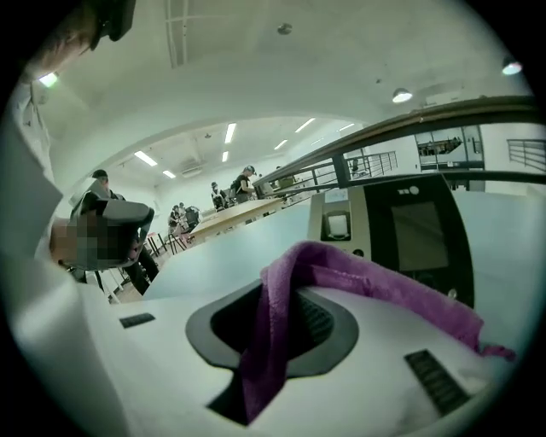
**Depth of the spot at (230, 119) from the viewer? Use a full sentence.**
The spot at (230, 119) has a depth from the camera of 165.7 cm.

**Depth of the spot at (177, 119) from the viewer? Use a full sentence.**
The spot at (177, 119) has a depth from the camera of 125.1 cm.

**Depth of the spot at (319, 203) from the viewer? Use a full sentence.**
The spot at (319, 203) has a depth from the camera of 14.7 cm.

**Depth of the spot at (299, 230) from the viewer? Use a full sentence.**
The spot at (299, 230) has a depth from the camera of 34.6 cm.

